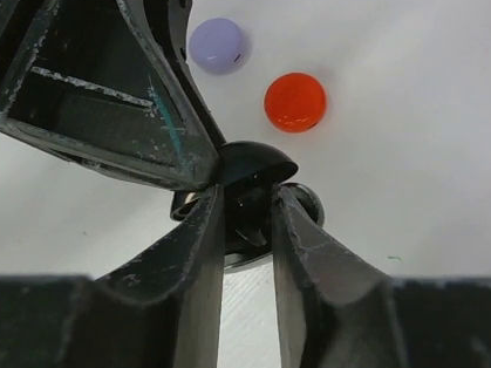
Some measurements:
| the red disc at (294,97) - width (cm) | 4.7 |
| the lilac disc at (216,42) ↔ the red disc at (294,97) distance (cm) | 9.1 |
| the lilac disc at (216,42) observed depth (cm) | 39.4 |
